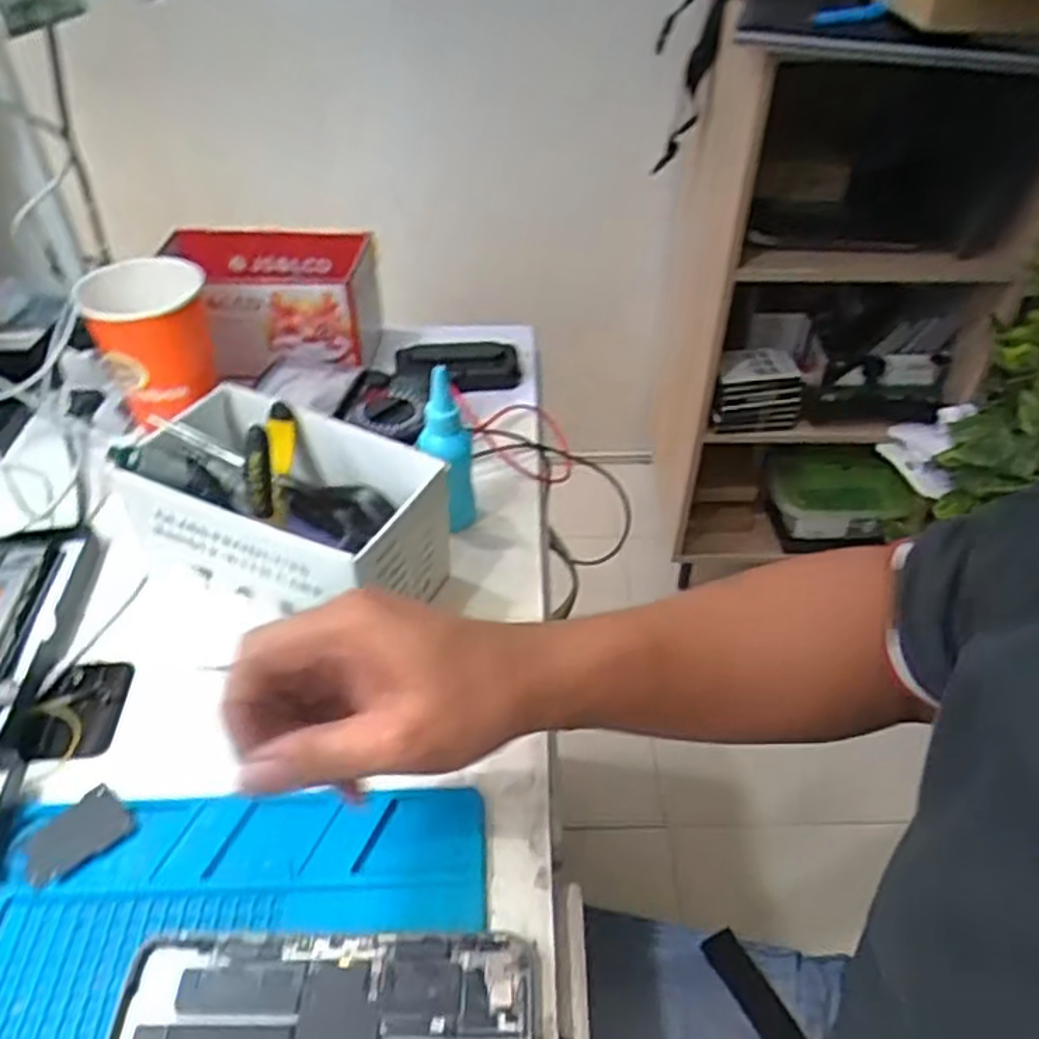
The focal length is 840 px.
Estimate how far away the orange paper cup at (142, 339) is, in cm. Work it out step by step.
Edges: (111, 263), (185, 410)
Real size ≈ 12.2 cm
Size in the image = √((185 − 111)² + (410 − 263)²) = 165 px
Depth = focal length × real size / size in the image = 840 × 12.2 / 165 = 62.1 cm
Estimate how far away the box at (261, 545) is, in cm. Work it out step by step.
Edges: (114, 462), (446, 578)
Real size ≈ 21.6 cm
Size in the image = √((446 − 114)² + (578 − 462)²) = 352 px
Depth = focal length × real size / size in the image = 840 × 21.6 / 352 = 51.5 cm
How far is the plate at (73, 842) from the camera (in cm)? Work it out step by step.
Edges: (24, 874), (127, 805)
Real size ≈ 6.1 cm
Size in the image = √((127 − 24)² + (874 − 805)²) = 124 px
Depth = focal length × real size / size in the image = 840 × 6.1 / 124 = 41.3 cm
